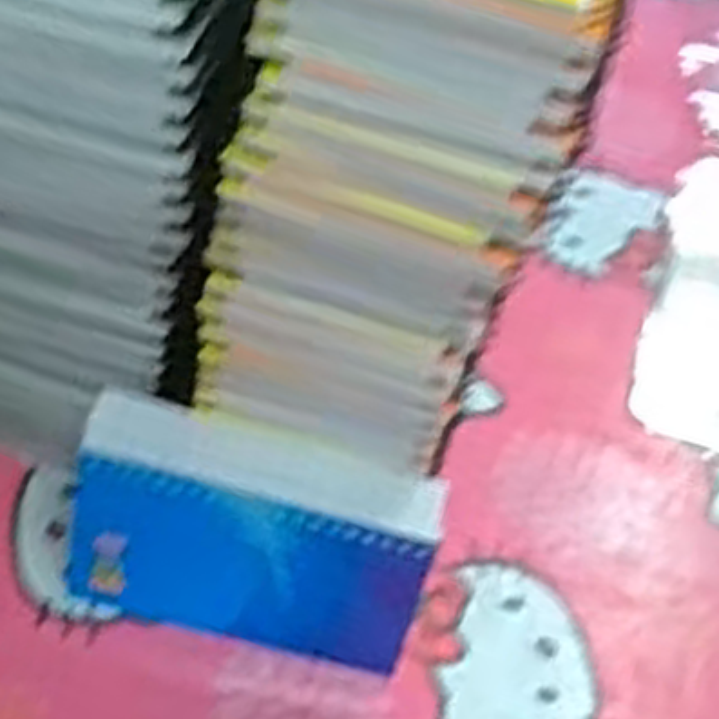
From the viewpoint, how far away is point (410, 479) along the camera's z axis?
0.501m

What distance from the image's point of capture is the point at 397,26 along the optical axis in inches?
14.62

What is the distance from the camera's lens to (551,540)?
0.594 m

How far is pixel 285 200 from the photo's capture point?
42.1cm

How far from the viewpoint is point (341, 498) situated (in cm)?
50.1

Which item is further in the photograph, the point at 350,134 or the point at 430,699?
the point at 430,699

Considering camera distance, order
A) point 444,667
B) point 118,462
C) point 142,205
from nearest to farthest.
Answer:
1. point 142,205
2. point 118,462
3. point 444,667

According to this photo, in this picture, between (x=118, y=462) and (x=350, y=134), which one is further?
(x=118, y=462)

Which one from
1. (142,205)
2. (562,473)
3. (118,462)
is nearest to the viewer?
(142,205)

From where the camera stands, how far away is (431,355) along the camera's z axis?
459mm

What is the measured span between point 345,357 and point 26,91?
13.9 cm

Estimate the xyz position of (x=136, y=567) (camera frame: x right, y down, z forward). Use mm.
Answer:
(-86, 80, 522)

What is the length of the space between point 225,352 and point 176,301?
0.085 feet

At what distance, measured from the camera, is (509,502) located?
0.602 m

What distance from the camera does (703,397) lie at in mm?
663

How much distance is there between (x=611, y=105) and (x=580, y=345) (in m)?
0.169

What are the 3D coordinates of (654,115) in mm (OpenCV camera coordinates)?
(160, -134, 770)

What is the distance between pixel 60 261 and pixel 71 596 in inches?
5.44

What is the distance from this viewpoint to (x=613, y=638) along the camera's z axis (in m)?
0.570

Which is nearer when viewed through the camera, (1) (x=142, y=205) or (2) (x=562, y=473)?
(1) (x=142, y=205)

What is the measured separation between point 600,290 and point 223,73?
0.315 metres

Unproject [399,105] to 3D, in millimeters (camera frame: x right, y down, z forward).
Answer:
(11, -72, 388)

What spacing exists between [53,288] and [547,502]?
0.784 ft
